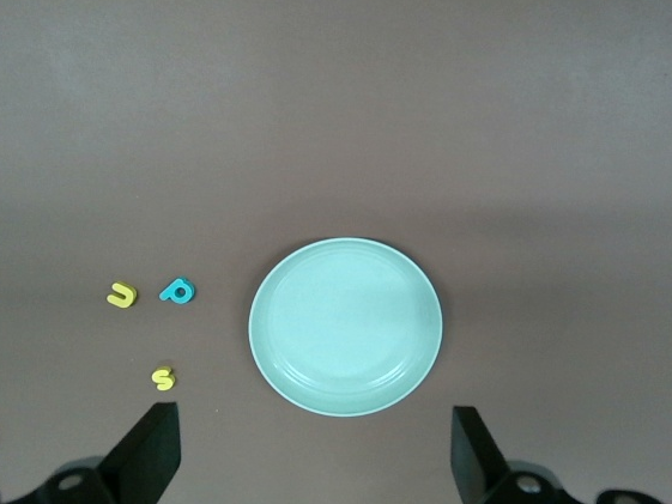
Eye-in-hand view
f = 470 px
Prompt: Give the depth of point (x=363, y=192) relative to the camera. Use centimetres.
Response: 46.2 cm

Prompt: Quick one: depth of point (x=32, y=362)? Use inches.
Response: 20.1 in

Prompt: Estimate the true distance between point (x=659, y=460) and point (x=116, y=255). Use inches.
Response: 26.1 in

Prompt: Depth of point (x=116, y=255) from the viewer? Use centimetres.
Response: 47.9 cm

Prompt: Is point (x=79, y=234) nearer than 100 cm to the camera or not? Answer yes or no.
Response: Yes

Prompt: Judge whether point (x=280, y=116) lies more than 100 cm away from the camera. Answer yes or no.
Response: No

